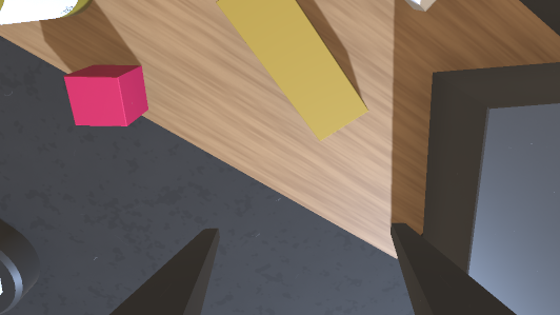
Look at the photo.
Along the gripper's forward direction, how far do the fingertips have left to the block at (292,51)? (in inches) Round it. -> 4 inches
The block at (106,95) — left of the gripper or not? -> Yes
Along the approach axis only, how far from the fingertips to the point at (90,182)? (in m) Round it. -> 0.12 meters
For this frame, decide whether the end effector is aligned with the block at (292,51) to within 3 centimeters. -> No
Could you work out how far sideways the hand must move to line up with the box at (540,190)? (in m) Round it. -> 0.12 meters to the right
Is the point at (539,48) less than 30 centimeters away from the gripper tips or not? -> Yes
